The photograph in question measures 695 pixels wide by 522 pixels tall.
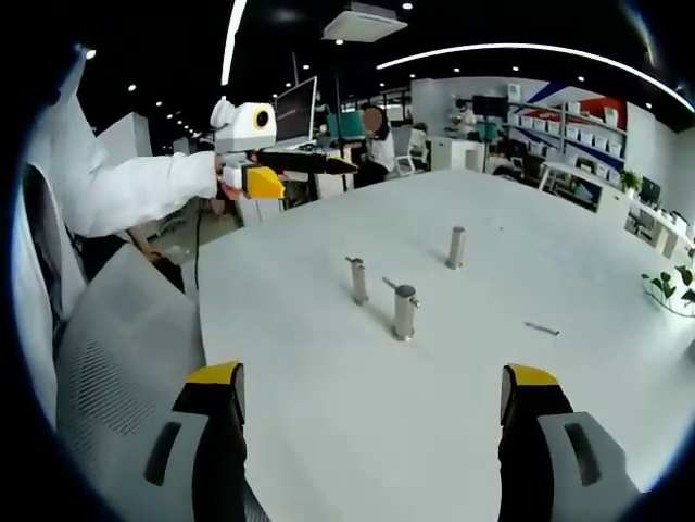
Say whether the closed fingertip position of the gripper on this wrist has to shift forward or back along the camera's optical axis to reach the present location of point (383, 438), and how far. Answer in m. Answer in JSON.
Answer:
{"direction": "forward", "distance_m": 0.030}

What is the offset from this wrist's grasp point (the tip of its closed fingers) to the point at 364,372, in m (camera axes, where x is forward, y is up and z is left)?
(0.090, -0.043, 0.001)

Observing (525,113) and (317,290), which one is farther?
(525,113)

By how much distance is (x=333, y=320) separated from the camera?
0.28 metres

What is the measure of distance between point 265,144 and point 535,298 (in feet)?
1.41

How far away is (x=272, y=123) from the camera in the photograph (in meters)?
0.24

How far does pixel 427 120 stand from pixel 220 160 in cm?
596.5

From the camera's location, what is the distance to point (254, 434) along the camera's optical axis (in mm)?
157

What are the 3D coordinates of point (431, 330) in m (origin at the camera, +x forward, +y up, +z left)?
(0.252, -0.072, -0.081)

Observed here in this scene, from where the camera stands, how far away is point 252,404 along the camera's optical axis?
185mm

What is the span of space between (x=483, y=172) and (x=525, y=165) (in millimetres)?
1025

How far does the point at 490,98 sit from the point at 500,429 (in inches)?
164.69

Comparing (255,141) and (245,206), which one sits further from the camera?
(245,206)

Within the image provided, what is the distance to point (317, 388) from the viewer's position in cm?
20.2

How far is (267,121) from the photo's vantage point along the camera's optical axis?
23.3 cm

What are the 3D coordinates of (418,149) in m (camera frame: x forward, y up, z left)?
(3.098, 1.766, -0.867)

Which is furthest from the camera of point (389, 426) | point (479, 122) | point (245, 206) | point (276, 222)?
point (479, 122)

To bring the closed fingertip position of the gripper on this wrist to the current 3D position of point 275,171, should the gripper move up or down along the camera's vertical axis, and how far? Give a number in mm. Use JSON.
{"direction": "up", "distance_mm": 194}

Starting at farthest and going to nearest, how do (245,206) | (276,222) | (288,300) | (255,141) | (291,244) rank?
(245,206) > (276,222) > (291,244) > (288,300) > (255,141)

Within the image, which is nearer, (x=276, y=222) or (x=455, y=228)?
(x=455, y=228)

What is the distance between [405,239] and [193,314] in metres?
0.40

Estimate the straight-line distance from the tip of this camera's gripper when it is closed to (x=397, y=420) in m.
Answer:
0.09

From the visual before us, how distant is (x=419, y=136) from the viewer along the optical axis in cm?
292.2

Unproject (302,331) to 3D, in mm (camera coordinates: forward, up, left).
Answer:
(268, -77, 71)

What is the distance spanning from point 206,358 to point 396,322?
9.45 inches

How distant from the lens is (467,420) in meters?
0.16

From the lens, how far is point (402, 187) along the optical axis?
2.414ft
